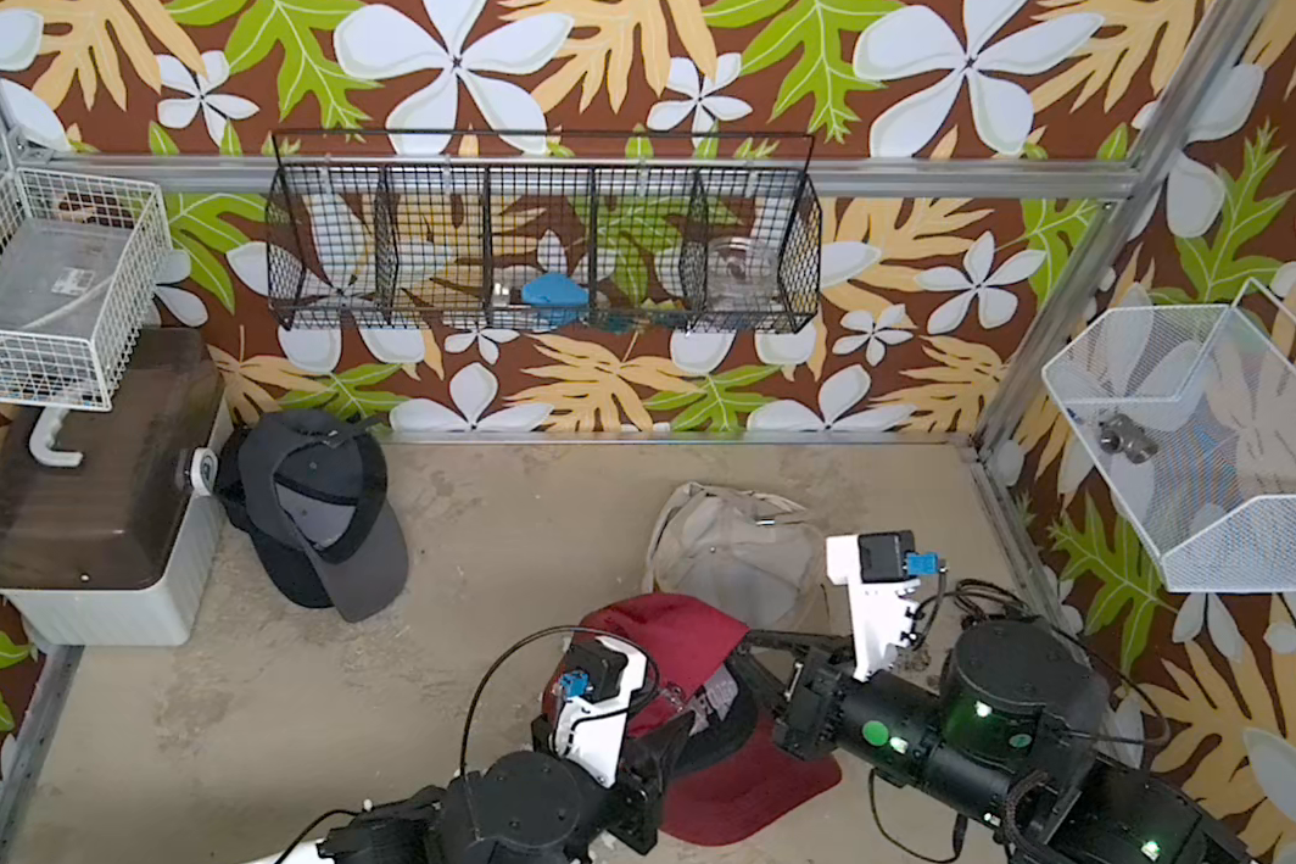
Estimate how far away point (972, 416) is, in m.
1.25
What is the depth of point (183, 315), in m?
1.11
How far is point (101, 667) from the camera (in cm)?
101.0
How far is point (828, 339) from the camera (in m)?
1.15
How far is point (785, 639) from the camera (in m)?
0.59
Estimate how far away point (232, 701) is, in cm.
98.6
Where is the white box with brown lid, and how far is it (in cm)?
(87, 524), 93.5 cm
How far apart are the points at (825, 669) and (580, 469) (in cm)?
70.7
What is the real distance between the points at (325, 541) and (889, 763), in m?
0.71
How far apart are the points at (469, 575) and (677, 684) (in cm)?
48.3
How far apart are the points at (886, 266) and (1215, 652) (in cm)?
53.1
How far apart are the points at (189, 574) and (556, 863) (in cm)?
67.5
